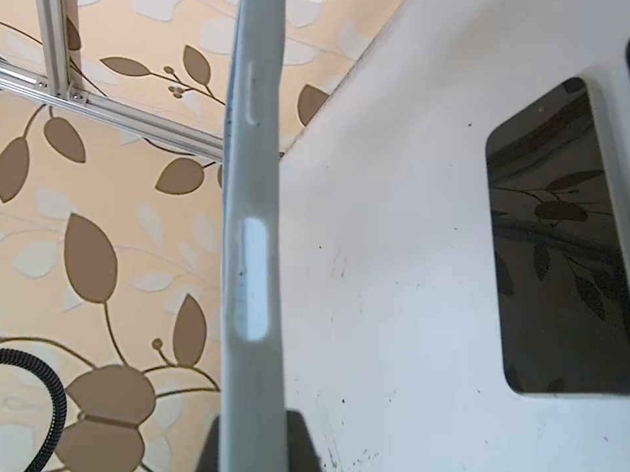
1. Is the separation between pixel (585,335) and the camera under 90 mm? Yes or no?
No.
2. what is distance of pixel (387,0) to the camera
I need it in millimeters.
Roughly 534 mm.
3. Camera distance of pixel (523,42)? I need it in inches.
Roughly 12.0 in.
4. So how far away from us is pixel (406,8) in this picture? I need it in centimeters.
Roughly 47.7 cm.
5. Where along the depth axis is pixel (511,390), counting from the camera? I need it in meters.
Roughly 0.256 m.
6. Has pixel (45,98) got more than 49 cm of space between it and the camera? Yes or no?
Yes.
